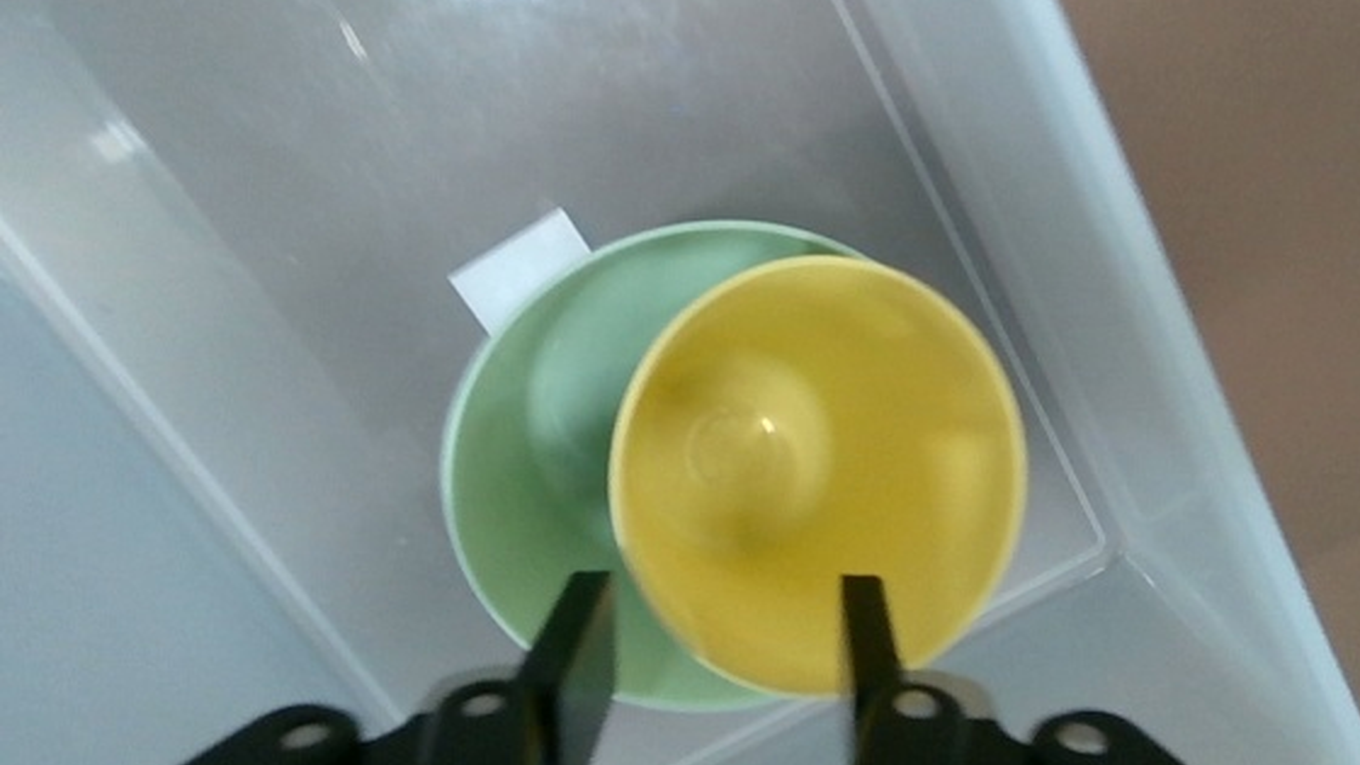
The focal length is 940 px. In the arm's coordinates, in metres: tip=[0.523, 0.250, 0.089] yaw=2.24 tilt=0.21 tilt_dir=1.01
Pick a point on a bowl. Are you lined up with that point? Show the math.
Bowl: pixel (523, 455)
Going straight down, the gripper lands at: (721, 436)
Offset right in the image ~ -0.051 m
Offset up in the image ~ -0.005 m
Image right, in the arm's axes = (cos(yaw), sin(yaw)) = (cos(2.24), sin(2.24)) = (-0.620, 0.784)
Image up, in the arm's axes = (-sin(yaw), cos(yaw)) = (-0.784, -0.620)
Move = offset right * image right + offset up * image up = -0.051 * (-0.620, 0.784) + (-0.005) * (-0.784, -0.620) = (0.036, -0.037) m
Target = tip + move = (0.523, 0.250) + (0.036, -0.037) = (0.559, 0.213) m
Length of the move = sqrt(0.036**2 + (-0.037)**2) = 0.052 m
Lined up (within 0.02 m)? 0.052 >= 0.02, so no
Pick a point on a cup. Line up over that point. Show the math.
Cup: pixel (814, 474)
Going straight down, the gripper lands at: (721, 436)
Offset right in the image ~ 0.022 m
Offset up in the image ~ -0.009 m
Image right, in the arm's axes = (cos(yaw), sin(yaw)) = (cos(2.24), sin(2.24)) = (-0.620, 0.784)
Image up, in the arm's axes = (-sin(yaw), cos(yaw)) = (-0.784, -0.620)
Move = offset right * image right + offset up * image up = 0.022 * (-0.620, 0.784) + (-0.009) * (-0.784, -0.620) = (-0.007, 0.023) m
Target = tip + move = (0.523, 0.250) + (-0.007, 0.023) = (0.516, 0.273) m
Length of the move = sqrt((-0.007)**2 + 0.023**2) = 0.024 m
Lined up already (within 0.02 m)? 0.024 >= 0.02, so no
